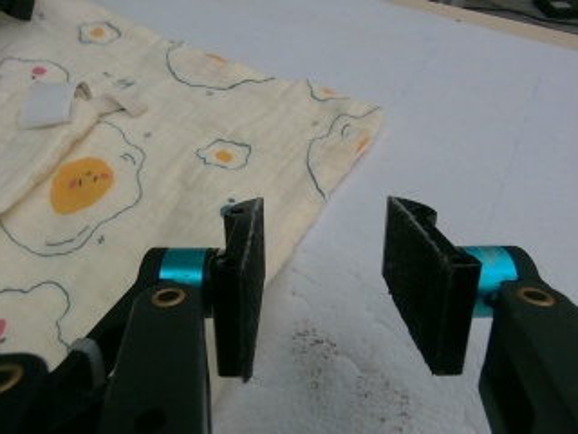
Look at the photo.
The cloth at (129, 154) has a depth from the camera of 8 inches.
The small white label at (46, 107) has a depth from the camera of 9 inches.
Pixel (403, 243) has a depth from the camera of 4 inches.
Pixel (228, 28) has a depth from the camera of 12 inches.
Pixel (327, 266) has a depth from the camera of 7 inches.
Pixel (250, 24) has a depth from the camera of 12 inches.
